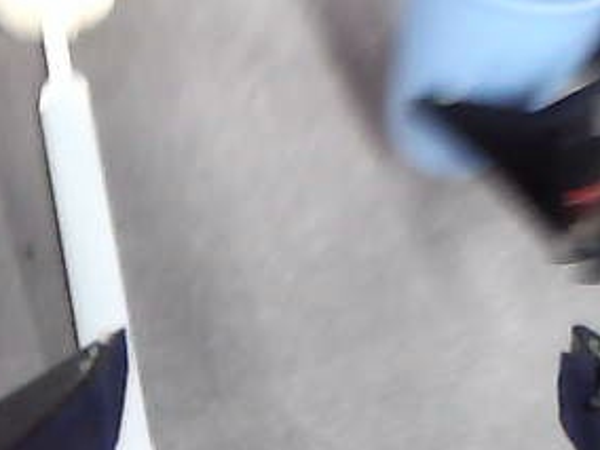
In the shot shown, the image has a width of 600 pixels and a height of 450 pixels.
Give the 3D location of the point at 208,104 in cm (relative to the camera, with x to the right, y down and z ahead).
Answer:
(-4.1, -5.4, 42.9)

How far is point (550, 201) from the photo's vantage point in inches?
13.17

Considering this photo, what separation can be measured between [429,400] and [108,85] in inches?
7.54

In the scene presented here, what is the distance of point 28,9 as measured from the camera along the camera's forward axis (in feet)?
1.27

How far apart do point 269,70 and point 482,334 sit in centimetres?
15.6

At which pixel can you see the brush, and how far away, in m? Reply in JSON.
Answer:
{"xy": [81, 210], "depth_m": 0.363}

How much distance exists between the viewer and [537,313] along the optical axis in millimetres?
436

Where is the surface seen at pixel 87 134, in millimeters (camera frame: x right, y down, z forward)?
(-82, -36, 376)

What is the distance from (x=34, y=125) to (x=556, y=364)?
0.25 meters

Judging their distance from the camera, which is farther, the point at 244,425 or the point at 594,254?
the point at 244,425

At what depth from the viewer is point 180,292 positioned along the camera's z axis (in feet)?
1.27

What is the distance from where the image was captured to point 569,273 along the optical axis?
0.45 metres

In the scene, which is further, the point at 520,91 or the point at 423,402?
the point at 423,402

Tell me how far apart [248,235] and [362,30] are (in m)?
0.13

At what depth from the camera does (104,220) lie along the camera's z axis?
36.7 centimetres

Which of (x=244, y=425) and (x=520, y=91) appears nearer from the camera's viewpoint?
(x=520, y=91)

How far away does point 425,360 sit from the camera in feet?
1.34

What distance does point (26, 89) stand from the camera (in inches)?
15.89
